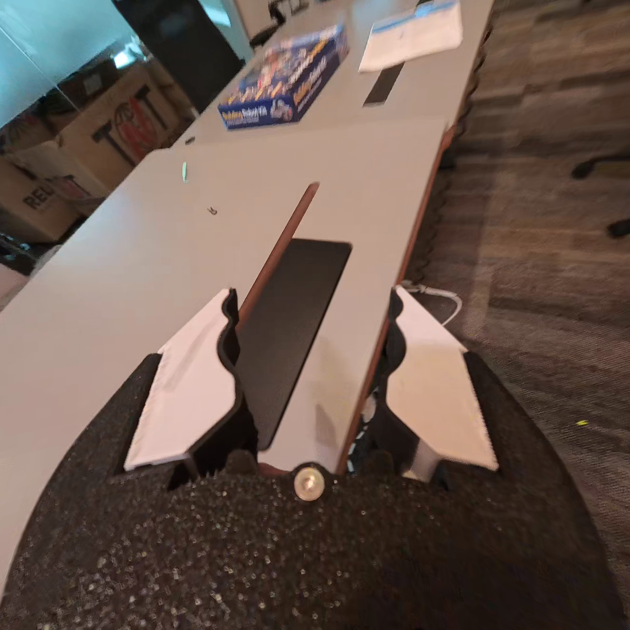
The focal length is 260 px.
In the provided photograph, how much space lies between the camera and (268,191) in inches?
18.11

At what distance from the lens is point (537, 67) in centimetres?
175.2

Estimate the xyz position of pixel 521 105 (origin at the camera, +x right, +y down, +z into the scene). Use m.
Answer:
(1.266, -1.282, 1.619)

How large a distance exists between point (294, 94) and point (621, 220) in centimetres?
133.5

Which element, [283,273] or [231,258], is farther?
[231,258]

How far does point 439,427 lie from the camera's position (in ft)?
0.215

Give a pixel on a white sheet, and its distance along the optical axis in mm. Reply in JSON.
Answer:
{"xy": [412, 37], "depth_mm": 644}

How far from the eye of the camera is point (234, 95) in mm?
666

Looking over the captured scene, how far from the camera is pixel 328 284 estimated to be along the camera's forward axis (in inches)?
12.58

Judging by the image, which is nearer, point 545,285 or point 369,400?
point 369,400

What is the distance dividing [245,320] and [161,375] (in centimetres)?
25.7

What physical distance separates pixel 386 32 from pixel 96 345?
0.998 metres

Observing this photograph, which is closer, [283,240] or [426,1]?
[283,240]

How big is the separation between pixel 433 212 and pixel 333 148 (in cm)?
117.0

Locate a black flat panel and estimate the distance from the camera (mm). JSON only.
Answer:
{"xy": [293, 327], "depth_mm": 306}

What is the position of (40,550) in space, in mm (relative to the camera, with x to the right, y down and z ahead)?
(-48, 41, 46)

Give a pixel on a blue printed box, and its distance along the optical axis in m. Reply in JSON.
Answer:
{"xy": [286, 81], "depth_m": 0.603}

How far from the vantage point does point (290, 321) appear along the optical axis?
311 millimetres

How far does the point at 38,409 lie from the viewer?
0.368m

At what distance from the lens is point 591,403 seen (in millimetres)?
848

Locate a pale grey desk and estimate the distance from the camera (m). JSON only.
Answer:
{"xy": [143, 259], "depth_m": 0.478}
